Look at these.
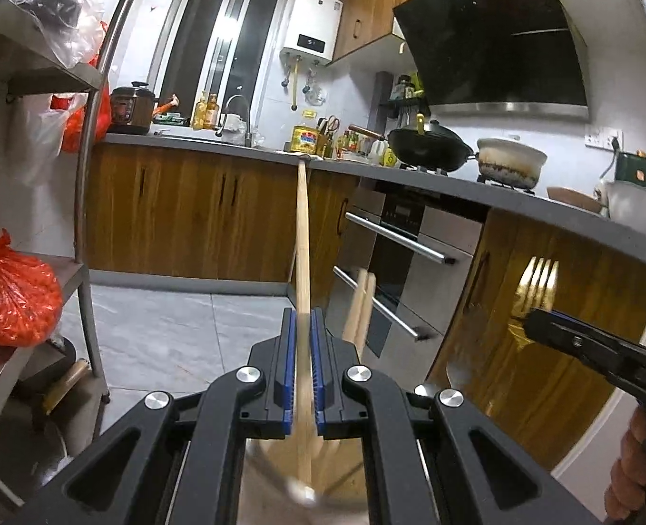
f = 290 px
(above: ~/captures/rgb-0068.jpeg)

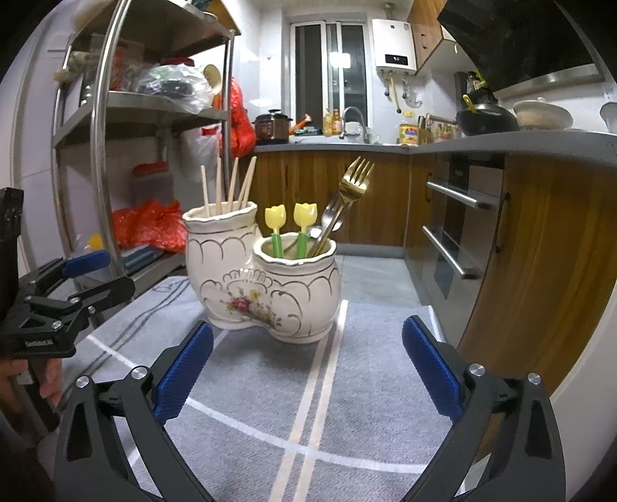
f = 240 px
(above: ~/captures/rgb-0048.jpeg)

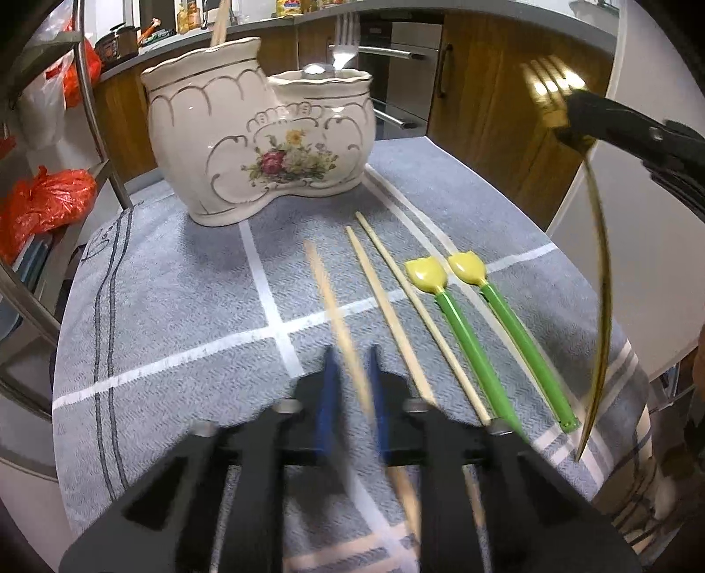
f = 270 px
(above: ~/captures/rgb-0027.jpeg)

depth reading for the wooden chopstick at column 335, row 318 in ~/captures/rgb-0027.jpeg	14.5 centimeters
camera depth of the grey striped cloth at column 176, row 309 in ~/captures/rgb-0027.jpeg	14.3 centimeters
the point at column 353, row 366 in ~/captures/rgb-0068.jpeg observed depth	8.5 centimeters
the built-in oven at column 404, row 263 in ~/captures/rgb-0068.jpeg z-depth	82.0 centimeters
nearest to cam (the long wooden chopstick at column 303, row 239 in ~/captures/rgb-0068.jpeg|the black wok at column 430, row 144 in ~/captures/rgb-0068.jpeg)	the long wooden chopstick
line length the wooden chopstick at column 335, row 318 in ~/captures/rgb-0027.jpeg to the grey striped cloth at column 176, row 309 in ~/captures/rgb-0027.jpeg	9.9 centimeters
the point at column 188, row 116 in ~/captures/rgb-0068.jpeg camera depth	166.7 centimeters
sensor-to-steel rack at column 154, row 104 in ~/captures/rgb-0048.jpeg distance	39.5 centimeters
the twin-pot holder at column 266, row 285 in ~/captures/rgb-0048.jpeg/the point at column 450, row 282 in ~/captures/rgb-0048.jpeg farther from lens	the point at column 450, row 282 in ~/captures/rgb-0048.jpeg
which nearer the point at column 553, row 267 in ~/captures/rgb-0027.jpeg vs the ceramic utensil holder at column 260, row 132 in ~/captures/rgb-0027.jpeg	the ceramic utensil holder at column 260, row 132 in ~/captures/rgb-0027.jpeg
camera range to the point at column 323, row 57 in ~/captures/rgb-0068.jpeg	161.8 centimeters
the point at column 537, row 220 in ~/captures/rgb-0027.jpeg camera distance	43.7 centimeters
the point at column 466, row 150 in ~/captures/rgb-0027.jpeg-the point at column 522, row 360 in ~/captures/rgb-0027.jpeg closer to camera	the point at column 522, row 360 in ~/captures/rgb-0027.jpeg
